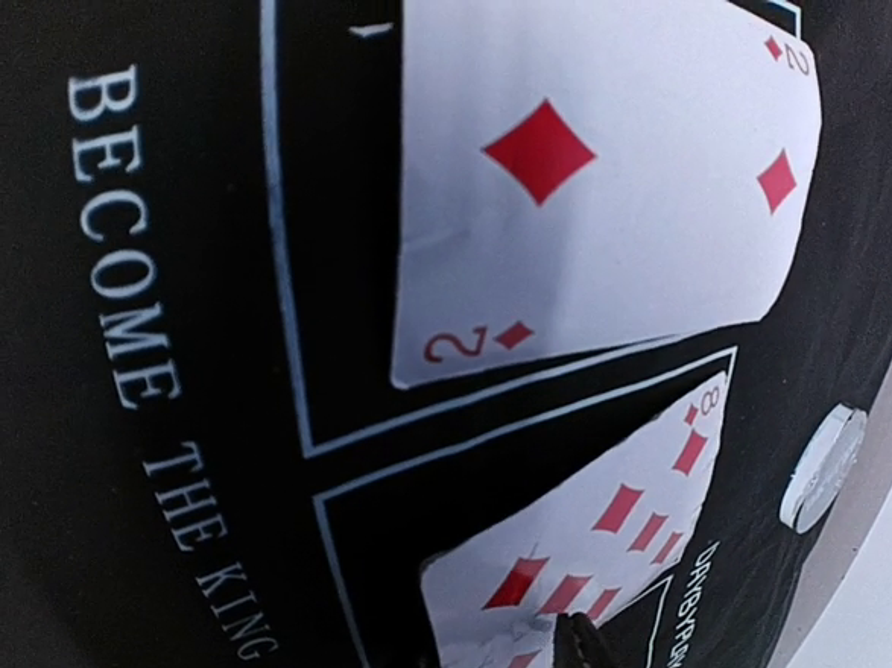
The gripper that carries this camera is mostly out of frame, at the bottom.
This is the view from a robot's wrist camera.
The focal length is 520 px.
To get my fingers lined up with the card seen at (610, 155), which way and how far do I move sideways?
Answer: Right by 13 mm
